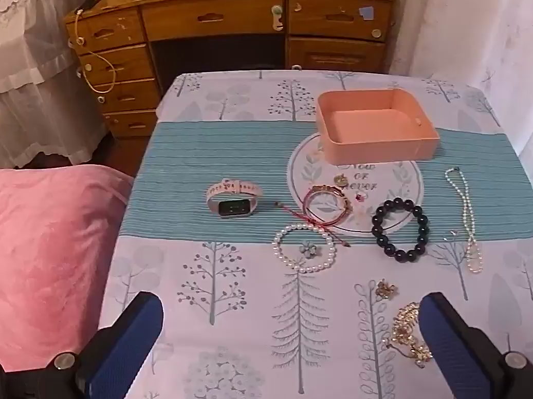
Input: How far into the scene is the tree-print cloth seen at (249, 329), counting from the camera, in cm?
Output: 32.2 cm
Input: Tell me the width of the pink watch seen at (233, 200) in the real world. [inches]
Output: 2.5 in
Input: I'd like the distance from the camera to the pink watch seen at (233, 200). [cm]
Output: 38.3 cm
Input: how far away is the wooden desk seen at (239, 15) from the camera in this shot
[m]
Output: 0.859 m
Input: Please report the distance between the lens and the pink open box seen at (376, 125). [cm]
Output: 50.5 cm
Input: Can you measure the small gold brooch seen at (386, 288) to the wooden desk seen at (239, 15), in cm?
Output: 89.6 cm
